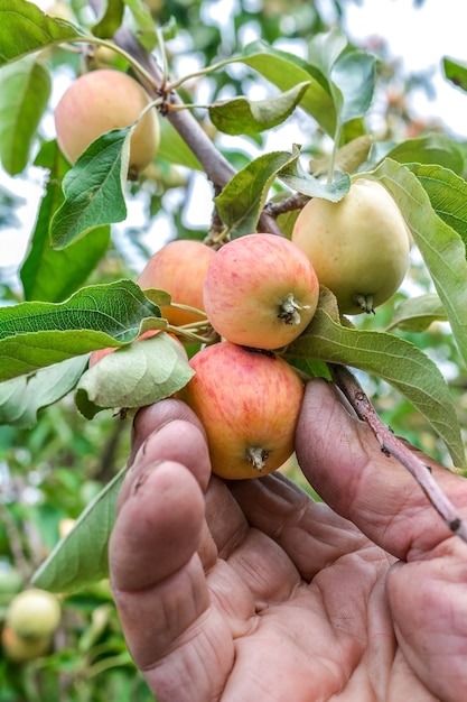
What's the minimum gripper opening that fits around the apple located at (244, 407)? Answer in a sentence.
From the image, the width of the apple located at (244, 407) is estimated at 4.0 centimeters.

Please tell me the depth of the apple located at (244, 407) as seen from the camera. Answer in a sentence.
Along the camera's viewing axis, the apple located at (244, 407) is 30.5 centimeters out.

